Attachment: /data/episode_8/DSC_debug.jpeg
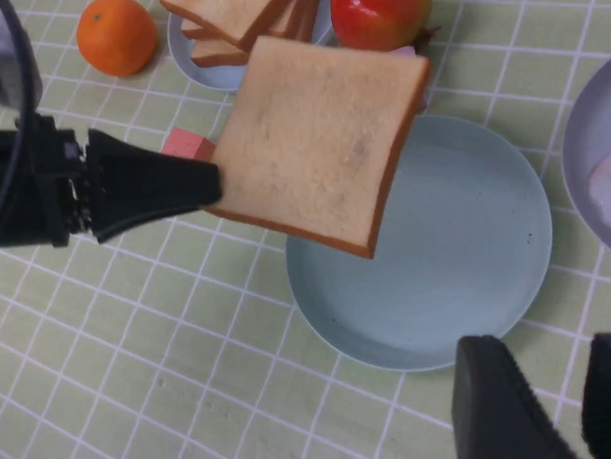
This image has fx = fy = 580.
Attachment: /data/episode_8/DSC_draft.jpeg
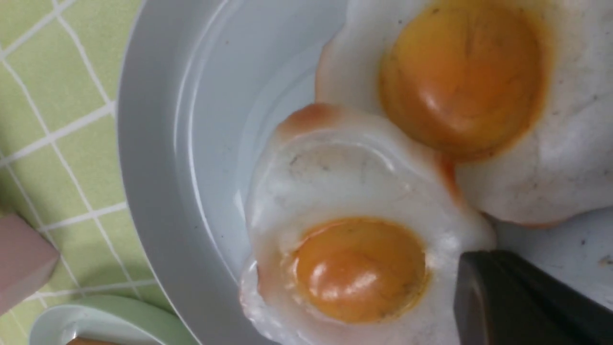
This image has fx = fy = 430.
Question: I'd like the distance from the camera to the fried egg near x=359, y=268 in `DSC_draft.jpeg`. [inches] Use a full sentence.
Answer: The estimated depth of the fried egg near x=359, y=268 in `DSC_draft.jpeg` from the camera is 4.3 inches.

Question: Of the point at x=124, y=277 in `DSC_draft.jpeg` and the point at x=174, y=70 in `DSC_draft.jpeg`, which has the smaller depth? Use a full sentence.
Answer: In the comparison between the point at x=124, y=277 in `DSC_draft.jpeg` and the point at x=174, y=70 in `DSC_draft.jpeg`, the closer to the camera is the point at x=174, y=70 in `DSC_draft.jpeg`.

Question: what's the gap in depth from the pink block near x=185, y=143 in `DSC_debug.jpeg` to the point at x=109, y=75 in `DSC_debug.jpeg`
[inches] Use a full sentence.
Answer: Depth-wise, the point at x=109, y=75 in `DSC_debug.jpeg` exceeds the pink block near x=185, y=143 in `DSC_debug.jpeg` by 5.3 inches.

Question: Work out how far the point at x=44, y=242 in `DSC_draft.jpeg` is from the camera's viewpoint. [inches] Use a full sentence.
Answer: The point at x=44, y=242 in `DSC_draft.jpeg` sits 9.5 inches from the camera.

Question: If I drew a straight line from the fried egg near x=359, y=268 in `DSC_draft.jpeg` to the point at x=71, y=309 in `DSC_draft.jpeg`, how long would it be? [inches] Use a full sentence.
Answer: The actual distance between the fried egg near x=359, y=268 in `DSC_draft.jpeg` and the point at x=71, y=309 in `DSC_draft.jpeg` is close to 7.8 inches.

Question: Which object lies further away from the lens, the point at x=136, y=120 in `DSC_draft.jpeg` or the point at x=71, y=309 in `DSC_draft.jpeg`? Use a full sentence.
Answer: Of the point at x=136, y=120 in `DSC_draft.jpeg` and the point at x=71, y=309 in `DSC_draft.jpeg`, the one with the larger depth is the point at x=71, y=309 in `DSC_draft.jpeg`.

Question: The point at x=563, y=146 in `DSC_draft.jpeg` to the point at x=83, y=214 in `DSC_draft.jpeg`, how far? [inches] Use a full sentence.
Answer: The distance from the point at x=563, y=146 in `DSC_draft.jpeg` to the point at x=83, y=214 in `DSC_draft.jpeg` is 8.2 inches.

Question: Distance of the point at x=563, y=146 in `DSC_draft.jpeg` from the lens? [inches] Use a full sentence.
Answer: From where the picture was taken, the point at x=563, y=146 in `DSC_draft.jpeg` is about 4.0 inches away.

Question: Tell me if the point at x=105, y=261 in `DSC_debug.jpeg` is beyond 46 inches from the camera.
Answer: No

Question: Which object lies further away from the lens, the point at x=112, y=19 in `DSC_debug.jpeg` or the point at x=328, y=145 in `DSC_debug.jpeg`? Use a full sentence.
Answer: In terms of distance to the camera, between the point at x=112, y=19 in `DSC_debug.jpeg` and the point at x=328, y=145 in `DSC_debug.jpeg` the larger belongs to the point at x=112, y=19 in `DSC_debug.jpeg`.

